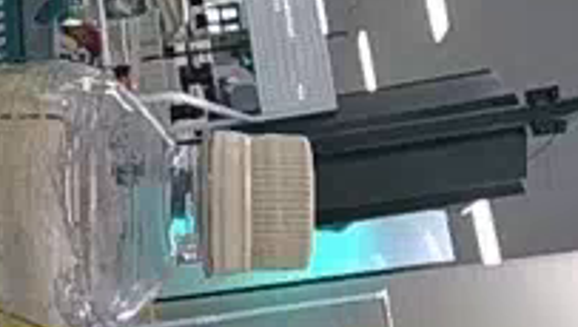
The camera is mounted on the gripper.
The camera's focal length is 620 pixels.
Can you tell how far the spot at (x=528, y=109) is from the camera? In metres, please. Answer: Maybe 1.569 metres.
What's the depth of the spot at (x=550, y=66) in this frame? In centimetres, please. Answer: It's 329.2 centimetres away.
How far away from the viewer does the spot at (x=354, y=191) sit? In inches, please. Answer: Its depth is about 63.3 inches.
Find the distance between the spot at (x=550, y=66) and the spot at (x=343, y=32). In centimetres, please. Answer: About 399.4 centimetres apart.
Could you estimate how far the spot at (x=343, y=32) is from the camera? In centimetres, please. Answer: About 710.5 centimetres from the camera.
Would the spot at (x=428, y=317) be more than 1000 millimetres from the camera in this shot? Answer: Yes
